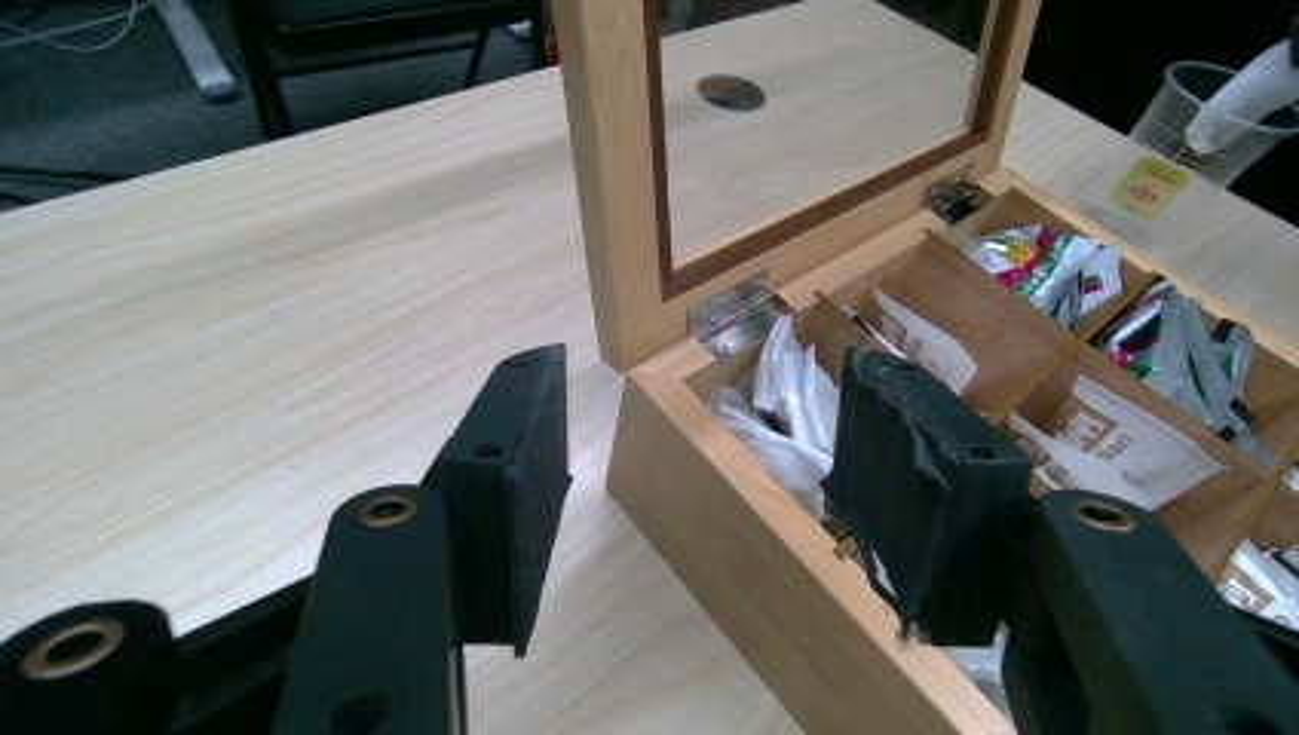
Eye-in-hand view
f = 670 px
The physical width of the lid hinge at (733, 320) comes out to 1.9cm.
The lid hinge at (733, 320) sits 22.5cm from the camera.
